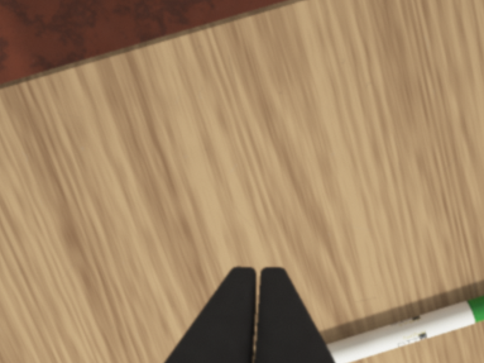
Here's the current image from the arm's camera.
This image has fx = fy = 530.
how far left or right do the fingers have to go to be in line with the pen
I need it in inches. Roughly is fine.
3 inches right.
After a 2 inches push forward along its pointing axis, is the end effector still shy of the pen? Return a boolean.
True
